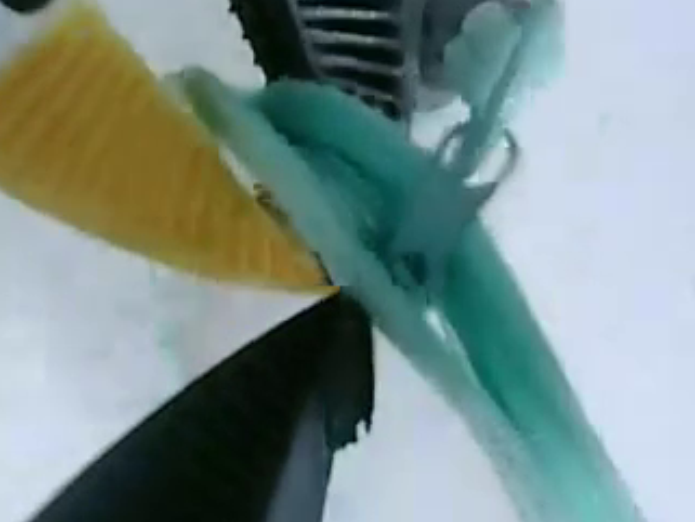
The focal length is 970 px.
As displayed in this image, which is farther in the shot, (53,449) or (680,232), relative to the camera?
(680,232)

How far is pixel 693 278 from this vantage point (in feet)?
1.534

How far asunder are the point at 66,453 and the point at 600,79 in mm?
266

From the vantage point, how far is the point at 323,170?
143mm

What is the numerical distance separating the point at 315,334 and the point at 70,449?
0.203 metres

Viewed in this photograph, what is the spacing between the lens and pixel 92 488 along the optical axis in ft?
0.324

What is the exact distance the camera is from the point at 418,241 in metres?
0.135

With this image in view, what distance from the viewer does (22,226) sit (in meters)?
0.298

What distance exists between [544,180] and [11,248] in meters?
0.215

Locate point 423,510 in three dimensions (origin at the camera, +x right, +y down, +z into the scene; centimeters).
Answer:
(3.0, 9.6, 38.5)

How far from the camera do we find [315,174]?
5.62 inches

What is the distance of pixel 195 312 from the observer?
0.327 m

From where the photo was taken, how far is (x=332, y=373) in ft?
0.403

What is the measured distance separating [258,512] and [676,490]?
1.360 feet

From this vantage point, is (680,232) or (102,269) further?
(680,232)

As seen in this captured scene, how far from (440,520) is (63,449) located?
0.501ft

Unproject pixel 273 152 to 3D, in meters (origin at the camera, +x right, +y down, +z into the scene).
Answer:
(-0.011, -0.016, 0.143)

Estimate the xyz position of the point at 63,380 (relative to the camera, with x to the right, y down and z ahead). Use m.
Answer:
(-0.084, 0.035, 0.307)

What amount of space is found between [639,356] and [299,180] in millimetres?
343

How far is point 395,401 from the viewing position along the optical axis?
374 mm
